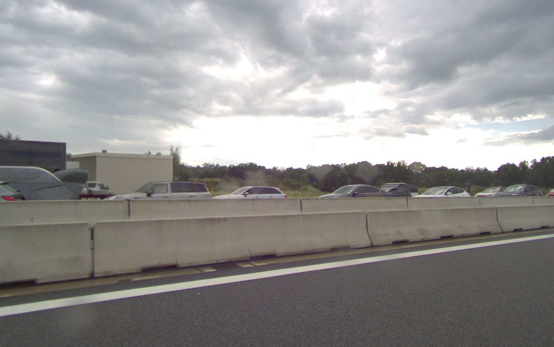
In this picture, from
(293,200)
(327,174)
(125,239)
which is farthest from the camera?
(327,174)

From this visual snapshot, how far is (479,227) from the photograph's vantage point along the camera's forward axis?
35.7 feet

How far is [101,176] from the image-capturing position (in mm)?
21486

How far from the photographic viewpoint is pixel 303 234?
7419 mm

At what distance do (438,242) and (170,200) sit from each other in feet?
24.5

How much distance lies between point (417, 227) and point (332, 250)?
316 centimetres

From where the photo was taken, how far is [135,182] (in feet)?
74.0

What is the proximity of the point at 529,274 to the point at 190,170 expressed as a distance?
1941 inches

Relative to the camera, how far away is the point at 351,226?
27.0 feet

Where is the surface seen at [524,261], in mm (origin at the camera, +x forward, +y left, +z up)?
(6756, -4814, -1638)

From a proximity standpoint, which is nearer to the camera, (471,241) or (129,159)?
(471,241)

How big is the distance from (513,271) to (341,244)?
3252 mm

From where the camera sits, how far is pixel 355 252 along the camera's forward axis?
740cm

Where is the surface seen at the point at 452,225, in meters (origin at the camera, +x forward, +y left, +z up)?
(10.27, -5.21, -1.47)

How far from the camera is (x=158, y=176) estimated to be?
23.4m

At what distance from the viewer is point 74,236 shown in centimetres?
516

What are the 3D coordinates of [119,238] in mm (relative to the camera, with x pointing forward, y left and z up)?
(5493, 2570, -1013)

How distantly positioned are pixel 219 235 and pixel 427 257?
4.17 m

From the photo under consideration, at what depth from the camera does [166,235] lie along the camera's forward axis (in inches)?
231

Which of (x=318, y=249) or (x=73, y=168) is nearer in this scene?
(x=318, y=249)

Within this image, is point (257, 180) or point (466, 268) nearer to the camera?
point (466, 268)

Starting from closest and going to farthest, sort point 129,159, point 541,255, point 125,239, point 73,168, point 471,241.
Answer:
point 125,239
point 541,255
point 471,241
point 73,168
point 129,159

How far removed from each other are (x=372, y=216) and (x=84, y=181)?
15071 millimetres
